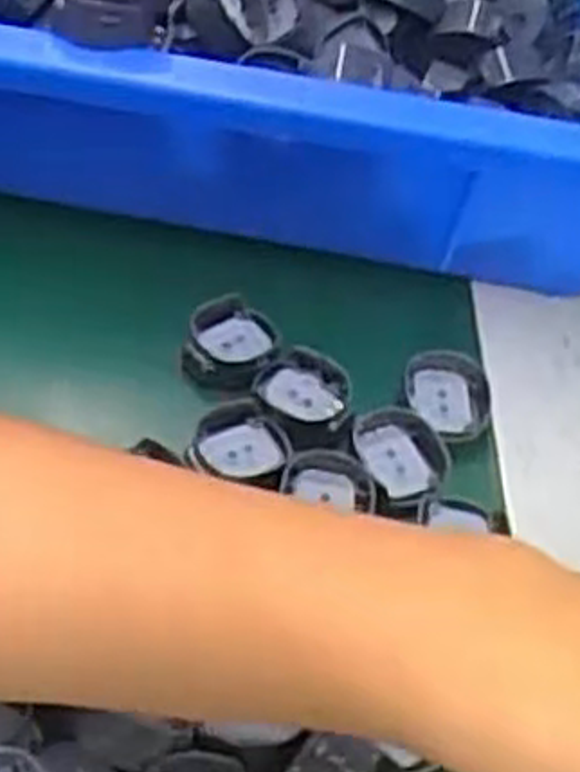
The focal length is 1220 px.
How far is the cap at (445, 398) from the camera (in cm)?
35.6
